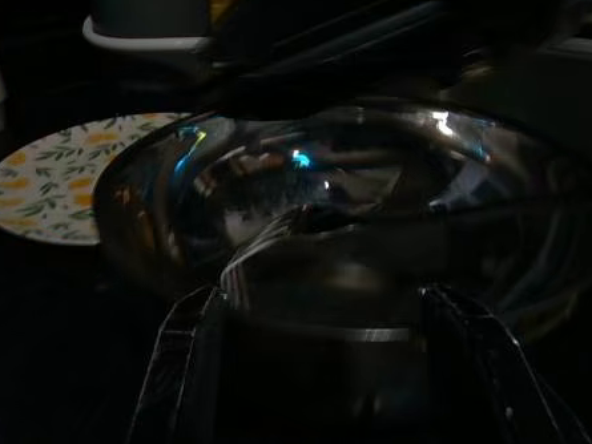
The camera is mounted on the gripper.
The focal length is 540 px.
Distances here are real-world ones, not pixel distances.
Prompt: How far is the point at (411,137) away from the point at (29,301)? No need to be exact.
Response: 191 millimetres

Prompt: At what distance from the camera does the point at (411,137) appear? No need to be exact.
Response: 232 millimetres

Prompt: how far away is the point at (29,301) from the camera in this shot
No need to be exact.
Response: 251 millimetres

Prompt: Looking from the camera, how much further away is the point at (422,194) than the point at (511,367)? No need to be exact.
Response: 145 millimetres

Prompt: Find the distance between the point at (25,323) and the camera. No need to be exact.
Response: 237 millimetres

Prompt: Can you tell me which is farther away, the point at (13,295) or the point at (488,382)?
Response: the point at (13,295)

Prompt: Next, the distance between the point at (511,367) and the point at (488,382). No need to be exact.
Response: 5 millimetres

